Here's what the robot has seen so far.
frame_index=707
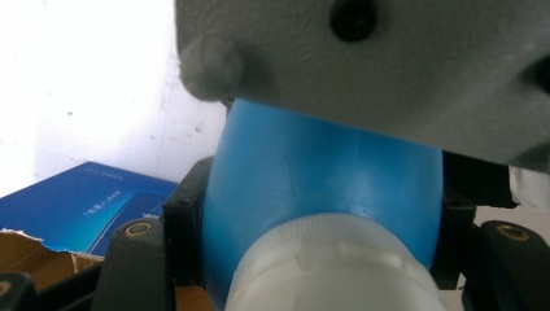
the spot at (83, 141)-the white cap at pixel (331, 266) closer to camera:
the white cap at pixel (331, 266)
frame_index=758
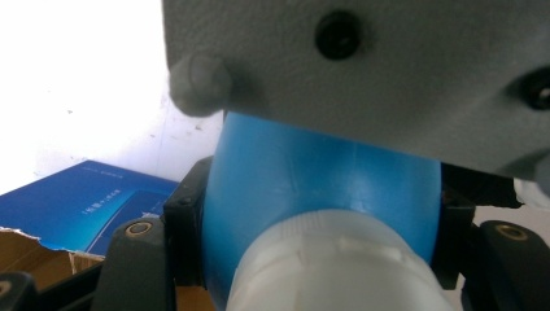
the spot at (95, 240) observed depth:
222 millimetres
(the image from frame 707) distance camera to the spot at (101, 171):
338 millimetres
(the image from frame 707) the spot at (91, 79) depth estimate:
331 millimetres
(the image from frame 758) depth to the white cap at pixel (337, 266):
49 millimetres
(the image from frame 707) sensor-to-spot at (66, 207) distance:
254 millimetres
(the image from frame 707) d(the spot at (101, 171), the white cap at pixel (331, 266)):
364 millimetres
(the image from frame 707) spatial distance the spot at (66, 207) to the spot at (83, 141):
128 millimetres
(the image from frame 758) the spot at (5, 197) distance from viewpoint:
242 millimetres
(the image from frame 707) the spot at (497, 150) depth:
47 millimetres
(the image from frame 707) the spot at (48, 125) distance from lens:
346 millimetres
